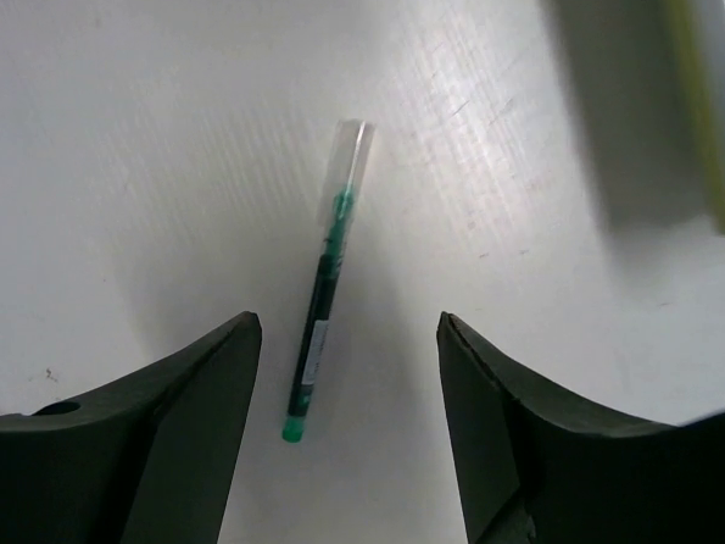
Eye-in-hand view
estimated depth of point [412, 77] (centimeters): 19.5
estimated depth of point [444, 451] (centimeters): 22.0
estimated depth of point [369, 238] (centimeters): 20.6
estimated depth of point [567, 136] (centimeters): 19.5
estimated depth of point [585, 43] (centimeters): 19.0
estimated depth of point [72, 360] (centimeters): 22.1
